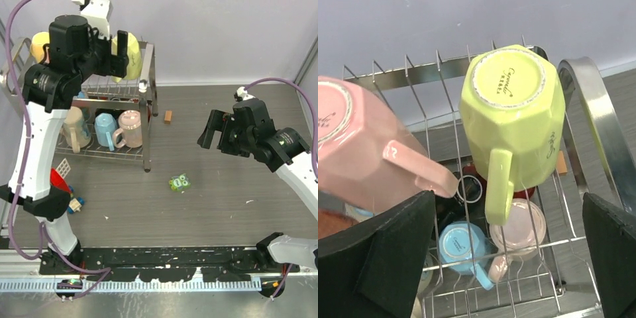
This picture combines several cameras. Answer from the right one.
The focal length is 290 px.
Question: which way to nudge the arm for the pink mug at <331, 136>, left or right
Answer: Left

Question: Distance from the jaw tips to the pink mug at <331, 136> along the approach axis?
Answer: 1.5 inches

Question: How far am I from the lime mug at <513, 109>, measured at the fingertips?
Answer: 2.1 inches

